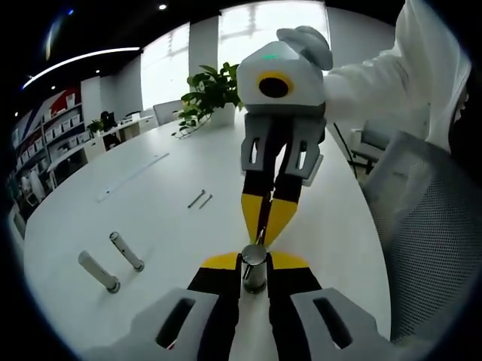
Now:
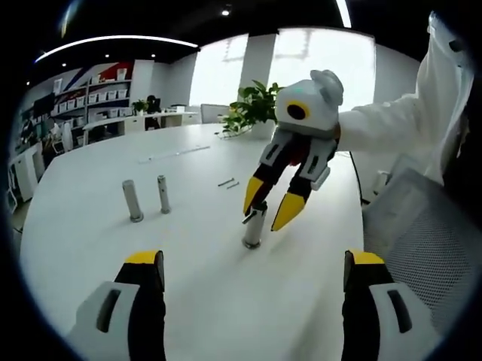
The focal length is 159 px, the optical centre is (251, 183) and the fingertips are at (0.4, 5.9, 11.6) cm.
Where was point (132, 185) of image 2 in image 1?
[88, 257]
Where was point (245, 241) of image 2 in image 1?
[248, 286]
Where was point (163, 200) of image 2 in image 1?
[130, 258]
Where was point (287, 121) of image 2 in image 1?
[261, 102]
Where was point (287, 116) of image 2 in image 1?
[260, 96]
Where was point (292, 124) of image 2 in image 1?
[269, 105]
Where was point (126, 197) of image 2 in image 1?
[89, 271]
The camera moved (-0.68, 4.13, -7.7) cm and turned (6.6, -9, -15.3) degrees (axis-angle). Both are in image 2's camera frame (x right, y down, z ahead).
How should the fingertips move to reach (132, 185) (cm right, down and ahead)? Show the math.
In image 1: (88, 257)
Lens distortion: too large to triangulate
Estimated depth ≈ 18.2 cm
Right of the camera ≈ -17.1 cm
Down from the camera ≈ 0.3 cm
From the fingertips = (right, down, depth) - fingertips = (-17.1, 0.3, 18.2) - (0.4, 5.9, 11.6) = (-17.5, -5.6, 6.6) cm
Is that point where the fingertips would close? no
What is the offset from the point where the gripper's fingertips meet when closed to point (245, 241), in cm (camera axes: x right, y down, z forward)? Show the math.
In image 1: (248, 286)
Lens distortion: too large to triangulate
Estimated depth ≈ 20.4 cm
Right of the camera ≈ -0.7 cm
Down from the camera ≈ 7.8 cm
From the fingertips = (right, down, depth) - fingertips = (-0.7, 7.8, 20.4) - (0.4, 5.9, 11.6) = (-1.1, 1.9, 8.8) cm
Is that point where the fingertips would close? no
